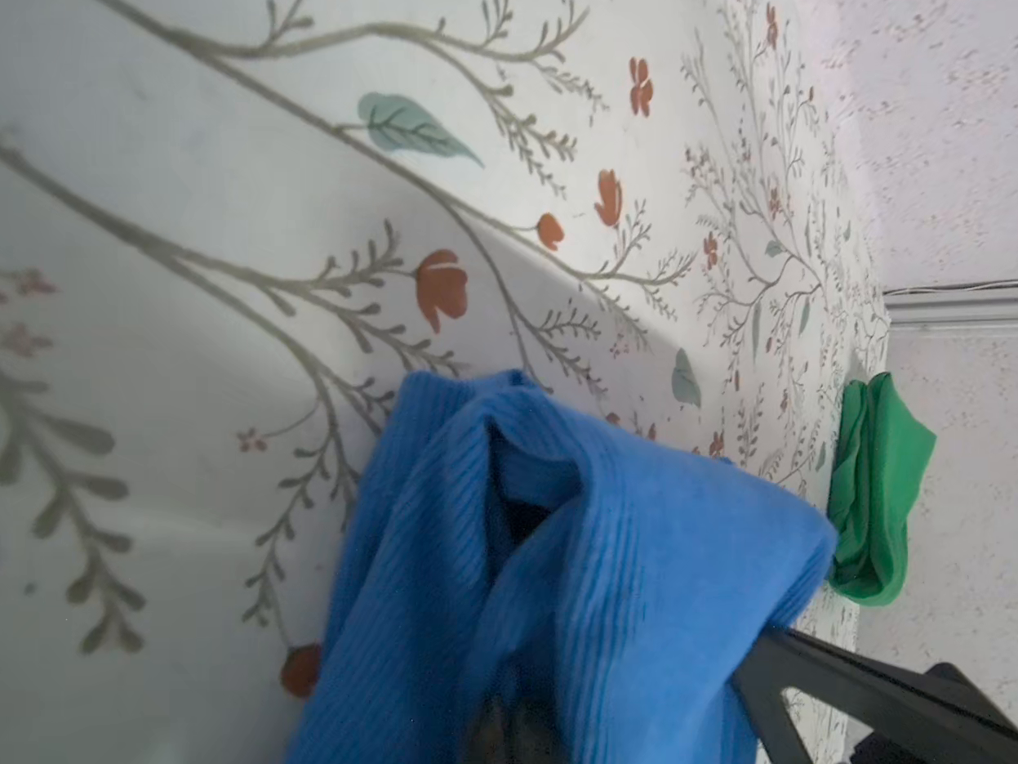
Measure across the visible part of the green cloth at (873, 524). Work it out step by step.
Actual size ≈ 16.2 cm
Opposite edges: (862, 604), (893, 388)
Size in the image = √((893 - 862)² + (604 - 388)²) = 218 px
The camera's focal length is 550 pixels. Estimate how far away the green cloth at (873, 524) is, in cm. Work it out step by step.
Distance = focal length × actual size / size in the image = 550 × 16.2 / 218 = 40.9 cm
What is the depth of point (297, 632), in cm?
9.6
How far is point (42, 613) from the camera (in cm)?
7.0
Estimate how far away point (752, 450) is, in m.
0.27
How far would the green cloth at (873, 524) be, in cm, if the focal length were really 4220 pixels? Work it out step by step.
Distance = focal length × actual size / size in the image = 4220 × 16.2 / 218 = 313.6 cm
